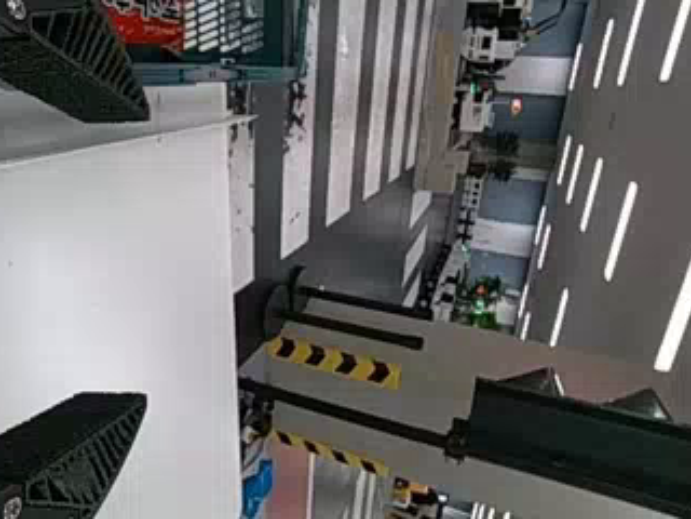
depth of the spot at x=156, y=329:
22.5 in
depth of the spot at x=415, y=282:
349.2 in
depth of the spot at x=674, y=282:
160.4 in
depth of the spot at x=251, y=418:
103.6 in
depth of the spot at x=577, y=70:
501.1 in
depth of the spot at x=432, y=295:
382.5 in
